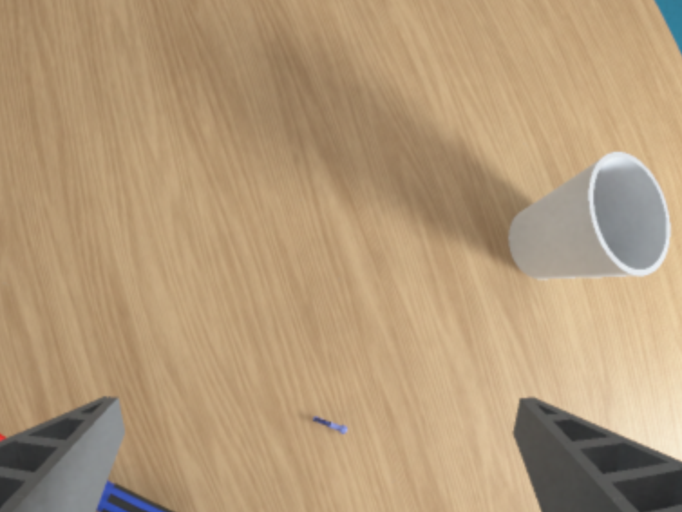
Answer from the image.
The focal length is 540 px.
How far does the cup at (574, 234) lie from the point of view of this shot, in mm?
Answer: about 264 mm
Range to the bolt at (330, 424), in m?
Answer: about 0.273 m
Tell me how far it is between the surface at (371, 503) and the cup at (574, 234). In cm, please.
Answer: about 18.0 cm
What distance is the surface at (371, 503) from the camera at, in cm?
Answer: about 27.6 cm
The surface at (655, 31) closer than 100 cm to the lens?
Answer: yes
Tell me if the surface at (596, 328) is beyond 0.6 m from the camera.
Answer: no
